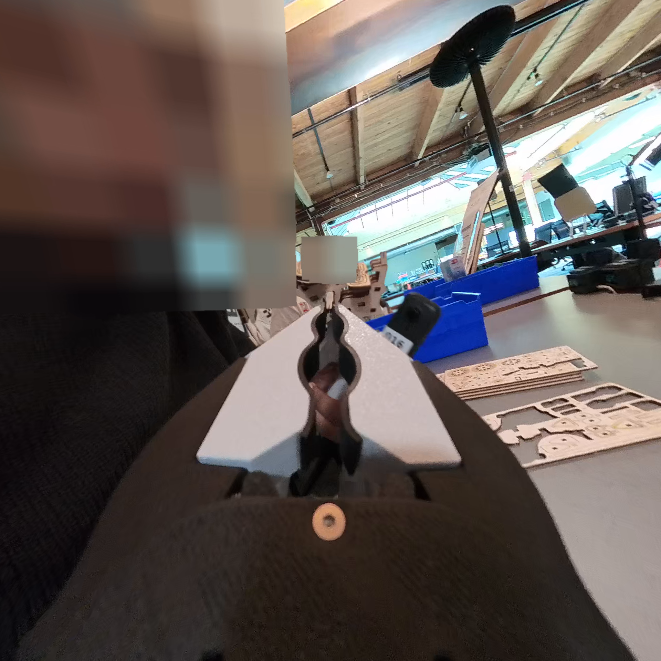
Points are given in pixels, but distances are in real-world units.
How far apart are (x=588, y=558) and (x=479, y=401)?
0.686 feet

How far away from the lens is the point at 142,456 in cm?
6.4

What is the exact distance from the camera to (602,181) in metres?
4.839

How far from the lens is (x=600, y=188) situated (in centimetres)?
479.9

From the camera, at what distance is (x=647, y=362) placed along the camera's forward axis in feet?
1.004

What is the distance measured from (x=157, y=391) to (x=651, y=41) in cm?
770.8

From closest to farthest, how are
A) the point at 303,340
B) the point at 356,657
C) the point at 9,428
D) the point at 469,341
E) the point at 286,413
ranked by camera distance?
1. the point at 356,657
2. the point at 286,413
3. the point at 303,340
4. the point at 9,428
5. the point at 469,341

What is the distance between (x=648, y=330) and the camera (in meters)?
0.378

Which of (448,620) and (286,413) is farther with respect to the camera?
(286,413)

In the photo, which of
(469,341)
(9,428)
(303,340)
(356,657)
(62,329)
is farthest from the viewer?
(469,341)

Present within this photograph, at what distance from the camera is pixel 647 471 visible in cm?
18.7

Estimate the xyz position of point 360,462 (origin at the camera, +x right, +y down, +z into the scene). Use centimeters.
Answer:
(0.8, 3.5, 7.3)

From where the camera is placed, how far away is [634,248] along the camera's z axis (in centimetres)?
58.2

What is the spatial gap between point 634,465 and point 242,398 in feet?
0.902

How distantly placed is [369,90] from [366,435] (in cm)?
465.8

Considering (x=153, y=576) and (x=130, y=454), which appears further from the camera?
(x=130, y=454)

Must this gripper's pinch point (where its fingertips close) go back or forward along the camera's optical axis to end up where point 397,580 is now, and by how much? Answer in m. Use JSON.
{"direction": "back", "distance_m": 0.109}

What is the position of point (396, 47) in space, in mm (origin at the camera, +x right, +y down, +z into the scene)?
(486, -2098, 2057)

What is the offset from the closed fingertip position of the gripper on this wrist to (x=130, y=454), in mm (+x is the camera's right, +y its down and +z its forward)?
(-156, 111, 64)

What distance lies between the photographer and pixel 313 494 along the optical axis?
0.920 feet

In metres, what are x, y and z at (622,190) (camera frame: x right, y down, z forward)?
(2.949, -1.411, 2.797)

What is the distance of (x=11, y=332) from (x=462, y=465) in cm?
28.1

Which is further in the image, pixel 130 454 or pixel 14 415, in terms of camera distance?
pixel 130 454

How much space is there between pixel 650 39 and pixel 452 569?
770.4 centimetres

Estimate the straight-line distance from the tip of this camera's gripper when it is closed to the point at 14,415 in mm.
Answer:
213

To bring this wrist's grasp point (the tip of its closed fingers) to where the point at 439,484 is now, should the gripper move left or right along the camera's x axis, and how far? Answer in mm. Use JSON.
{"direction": "right", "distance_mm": 23}

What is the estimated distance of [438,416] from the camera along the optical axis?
0.245ft
